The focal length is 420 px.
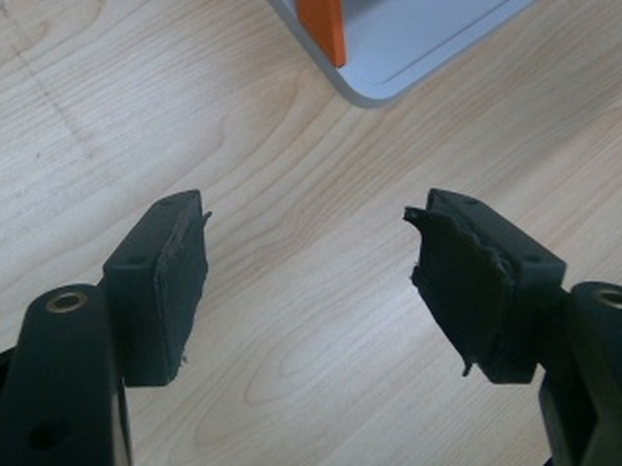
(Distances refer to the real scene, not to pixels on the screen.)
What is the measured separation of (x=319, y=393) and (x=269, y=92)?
169 millimetres

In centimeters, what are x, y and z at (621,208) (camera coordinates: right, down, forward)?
(20.1, -1.6, 28.5)

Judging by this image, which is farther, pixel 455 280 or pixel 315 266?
pixel 315 266

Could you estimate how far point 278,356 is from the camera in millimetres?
216

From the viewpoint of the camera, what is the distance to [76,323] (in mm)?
66

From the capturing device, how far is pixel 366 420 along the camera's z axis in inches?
8.67

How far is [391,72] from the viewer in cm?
25.5

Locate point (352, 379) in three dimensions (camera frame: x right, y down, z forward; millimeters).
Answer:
(22, 77, 223)

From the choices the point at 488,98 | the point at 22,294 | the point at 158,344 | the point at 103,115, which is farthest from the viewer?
the point at 488,98

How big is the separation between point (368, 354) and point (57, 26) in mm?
246

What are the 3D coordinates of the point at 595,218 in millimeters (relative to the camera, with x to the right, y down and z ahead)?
(182, -9, 279)

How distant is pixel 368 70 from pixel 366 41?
2.0 cm

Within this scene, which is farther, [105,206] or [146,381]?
[105,206]

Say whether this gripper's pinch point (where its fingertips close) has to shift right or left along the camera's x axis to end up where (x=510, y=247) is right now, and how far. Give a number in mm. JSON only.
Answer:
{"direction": "right", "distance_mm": 40}

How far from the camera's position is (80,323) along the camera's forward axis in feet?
0.217

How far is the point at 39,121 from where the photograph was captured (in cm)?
21.0

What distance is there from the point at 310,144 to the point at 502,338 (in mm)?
179

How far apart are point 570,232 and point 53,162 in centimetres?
30.3

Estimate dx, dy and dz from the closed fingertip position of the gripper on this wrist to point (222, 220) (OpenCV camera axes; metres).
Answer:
(-0.045, -0.002, 0.115)

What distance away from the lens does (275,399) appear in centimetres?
21.2

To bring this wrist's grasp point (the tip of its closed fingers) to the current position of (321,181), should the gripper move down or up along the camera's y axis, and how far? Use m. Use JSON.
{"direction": "up", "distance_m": 0.025}

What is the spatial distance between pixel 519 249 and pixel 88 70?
0.756ft

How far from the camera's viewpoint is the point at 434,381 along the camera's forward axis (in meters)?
0.233

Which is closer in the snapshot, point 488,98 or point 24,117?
point 24,117

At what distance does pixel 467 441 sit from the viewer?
231 millimetres

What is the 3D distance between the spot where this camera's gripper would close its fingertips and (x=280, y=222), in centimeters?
12.3

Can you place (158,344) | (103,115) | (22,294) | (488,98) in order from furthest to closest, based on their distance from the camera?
1. (488,98)
2. (103,115)
3. (22,294)
4. (158,344)
